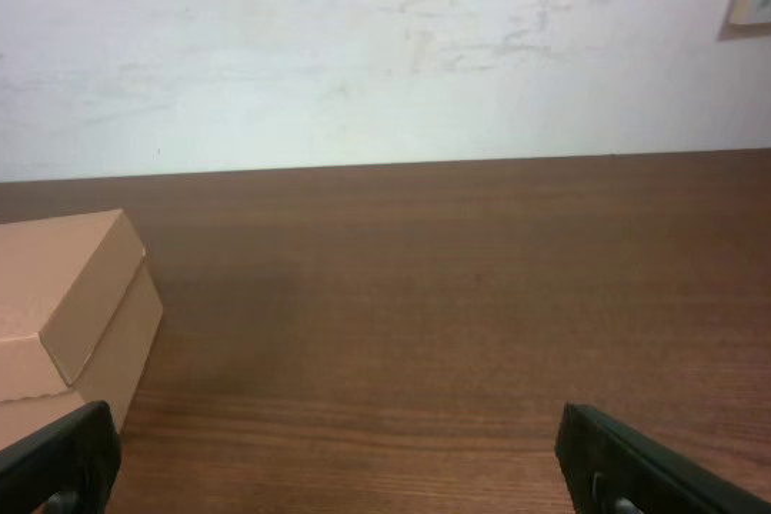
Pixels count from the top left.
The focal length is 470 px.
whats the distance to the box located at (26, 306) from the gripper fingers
around 9 inches
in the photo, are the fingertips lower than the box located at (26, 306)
yes
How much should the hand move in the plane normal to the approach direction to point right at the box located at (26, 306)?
7 inches to the left, 2 inches down
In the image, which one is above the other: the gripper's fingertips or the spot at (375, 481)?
the gripper's fingertips
